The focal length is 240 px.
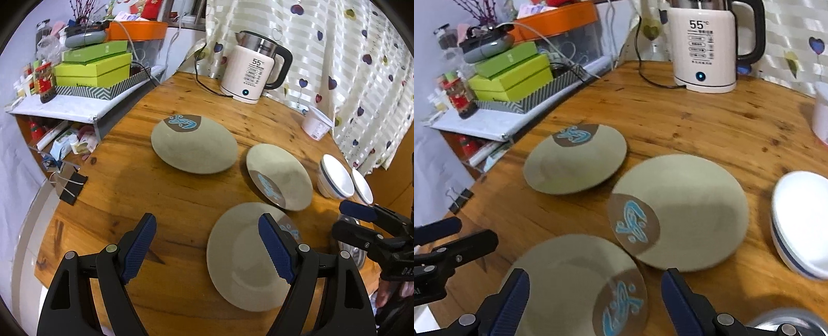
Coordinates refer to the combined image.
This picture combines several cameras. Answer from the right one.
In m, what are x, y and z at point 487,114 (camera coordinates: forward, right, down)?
(0.594, -0.379, -0.170)

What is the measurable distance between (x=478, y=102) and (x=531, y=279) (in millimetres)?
649

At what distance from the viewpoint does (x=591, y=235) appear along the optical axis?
231mm

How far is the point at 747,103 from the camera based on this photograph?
411 millimetres

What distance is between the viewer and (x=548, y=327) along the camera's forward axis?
0.562ft

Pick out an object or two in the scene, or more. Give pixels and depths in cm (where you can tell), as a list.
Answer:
- larger bowl (818, 224)
- electric kettle (707, 35): 37.3 cm

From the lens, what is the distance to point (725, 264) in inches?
7.83

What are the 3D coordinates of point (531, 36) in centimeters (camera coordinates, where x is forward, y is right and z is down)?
(59.3, -24.6, -40.8)

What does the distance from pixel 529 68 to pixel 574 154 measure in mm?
337

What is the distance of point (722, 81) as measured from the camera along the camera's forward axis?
1.423 feet

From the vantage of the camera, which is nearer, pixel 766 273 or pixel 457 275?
pixel 766 273

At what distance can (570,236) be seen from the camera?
23.4 centimetres

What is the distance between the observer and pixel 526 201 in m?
0.302

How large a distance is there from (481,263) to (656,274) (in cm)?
21.2

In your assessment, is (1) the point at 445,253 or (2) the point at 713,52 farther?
(2) the point at 713,52

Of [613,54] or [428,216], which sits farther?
[428,216]

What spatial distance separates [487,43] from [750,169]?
628 mm

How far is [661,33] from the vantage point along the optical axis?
613 mm
